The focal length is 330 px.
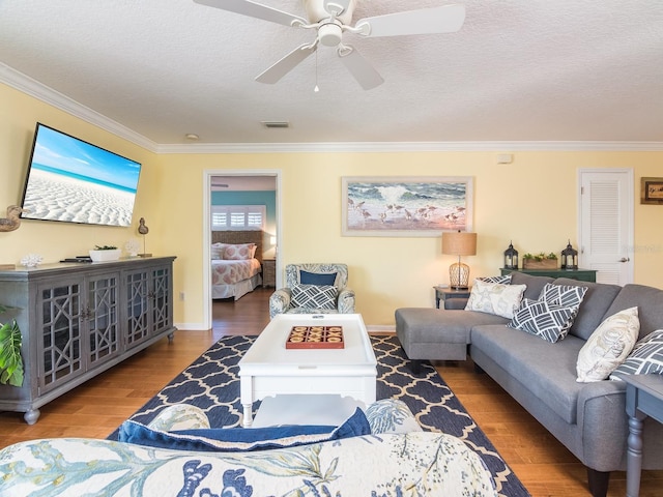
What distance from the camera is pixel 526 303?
2.65 meters

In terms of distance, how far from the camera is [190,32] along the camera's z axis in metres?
1.97

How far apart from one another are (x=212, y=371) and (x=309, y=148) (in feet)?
9.26

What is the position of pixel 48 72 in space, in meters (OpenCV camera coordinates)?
(-2.10, -1.30, 2.44)

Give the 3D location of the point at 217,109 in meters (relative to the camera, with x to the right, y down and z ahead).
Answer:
(-1.08, -1.32, 3.11)

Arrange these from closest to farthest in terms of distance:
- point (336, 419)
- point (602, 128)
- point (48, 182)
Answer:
point (336, 419), point (48, 182), point (602, 128)

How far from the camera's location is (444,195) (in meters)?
4.21

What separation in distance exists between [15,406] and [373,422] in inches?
99.7

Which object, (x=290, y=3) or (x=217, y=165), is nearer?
(x=290, y=3)

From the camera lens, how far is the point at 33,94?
8.57 feet

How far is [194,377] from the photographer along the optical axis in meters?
2.81

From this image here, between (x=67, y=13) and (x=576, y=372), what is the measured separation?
3366 mm

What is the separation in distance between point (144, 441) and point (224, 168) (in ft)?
13.5

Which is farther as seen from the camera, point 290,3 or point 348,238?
point 348,238

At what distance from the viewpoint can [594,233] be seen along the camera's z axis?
4.20 meters

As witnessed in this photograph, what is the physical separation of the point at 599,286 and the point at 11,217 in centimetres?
429

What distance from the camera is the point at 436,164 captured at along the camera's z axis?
4230 mm

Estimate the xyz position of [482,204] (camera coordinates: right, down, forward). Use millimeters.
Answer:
(1940, -567, 4234)

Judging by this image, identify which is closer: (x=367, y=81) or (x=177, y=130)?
(x=367, y=81)

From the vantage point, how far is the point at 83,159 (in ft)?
9.34

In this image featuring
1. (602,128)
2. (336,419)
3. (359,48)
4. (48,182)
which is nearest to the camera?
(336,419)

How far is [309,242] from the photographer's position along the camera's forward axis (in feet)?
14.1

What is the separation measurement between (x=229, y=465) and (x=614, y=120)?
14.8 feet
